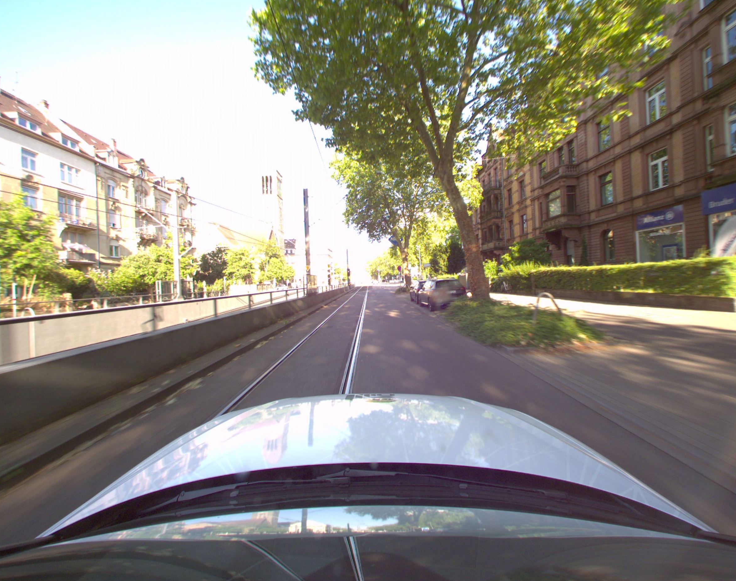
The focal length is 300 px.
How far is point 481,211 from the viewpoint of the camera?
39.0 m

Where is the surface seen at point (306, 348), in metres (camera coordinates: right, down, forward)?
(-1.39, 1.29, 6.85)

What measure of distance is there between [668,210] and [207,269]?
244ft

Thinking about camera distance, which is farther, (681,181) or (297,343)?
(681,181)

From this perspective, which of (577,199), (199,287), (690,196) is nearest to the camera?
(690,196)

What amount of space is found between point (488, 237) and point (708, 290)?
29.3 metres

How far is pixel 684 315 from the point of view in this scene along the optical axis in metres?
8.26

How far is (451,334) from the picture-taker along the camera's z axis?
26.2 ft

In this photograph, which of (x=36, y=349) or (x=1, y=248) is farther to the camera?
(x=1, y=248)

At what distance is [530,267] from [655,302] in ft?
27.7

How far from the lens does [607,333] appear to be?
22.7 feet

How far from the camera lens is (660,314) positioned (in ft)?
28.3

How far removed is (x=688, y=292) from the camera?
984cm

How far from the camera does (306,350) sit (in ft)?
21.9

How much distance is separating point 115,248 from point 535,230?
47.6 metres

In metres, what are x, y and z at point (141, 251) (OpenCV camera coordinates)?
(-26.54, -4.51, 34.99)

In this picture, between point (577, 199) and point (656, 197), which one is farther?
point (577, 199)

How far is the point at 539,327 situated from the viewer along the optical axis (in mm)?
6498

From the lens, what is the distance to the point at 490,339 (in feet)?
22.2

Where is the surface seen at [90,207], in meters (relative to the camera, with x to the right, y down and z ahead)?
(-30.66, -9.08, 32.75)

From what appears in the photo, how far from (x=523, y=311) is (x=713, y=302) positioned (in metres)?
6.60

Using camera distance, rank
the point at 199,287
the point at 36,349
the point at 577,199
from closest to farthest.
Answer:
the point at 36,349, the point at 577,199, the point at 199,287

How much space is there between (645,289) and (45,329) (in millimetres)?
21866
